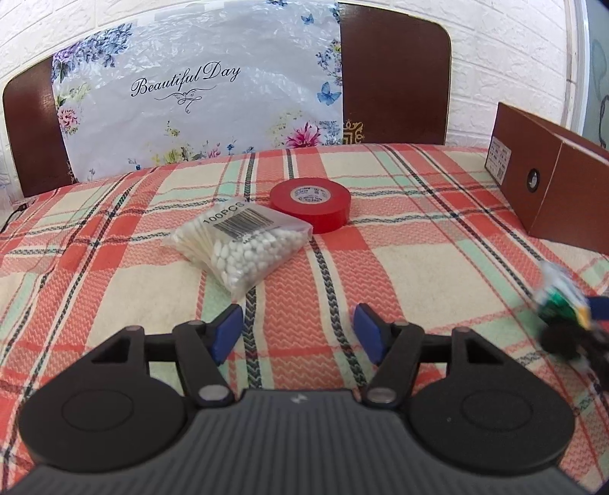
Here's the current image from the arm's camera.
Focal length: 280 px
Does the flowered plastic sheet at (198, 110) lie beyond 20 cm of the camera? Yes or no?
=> yes
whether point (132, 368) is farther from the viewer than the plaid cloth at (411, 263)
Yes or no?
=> no
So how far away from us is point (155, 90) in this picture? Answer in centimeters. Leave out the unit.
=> 33.3
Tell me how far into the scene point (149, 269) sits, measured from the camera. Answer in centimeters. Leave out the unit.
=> 18.8
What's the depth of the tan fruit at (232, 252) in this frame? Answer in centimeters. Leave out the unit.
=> no tan fruit in this image
